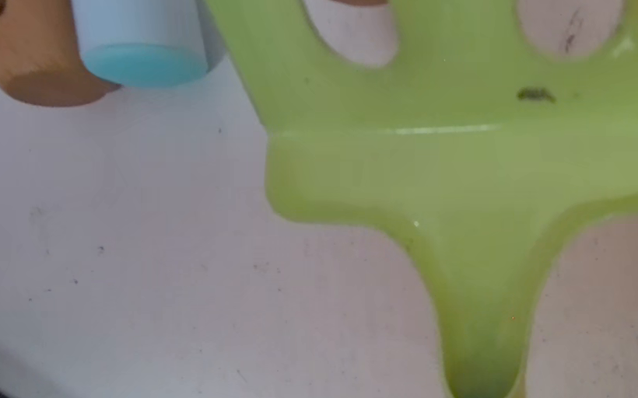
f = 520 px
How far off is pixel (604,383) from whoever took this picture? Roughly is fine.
10 cm
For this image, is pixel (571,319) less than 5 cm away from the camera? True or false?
False
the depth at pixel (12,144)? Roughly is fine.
19 cm
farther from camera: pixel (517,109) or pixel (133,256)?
Pixel (133,256)
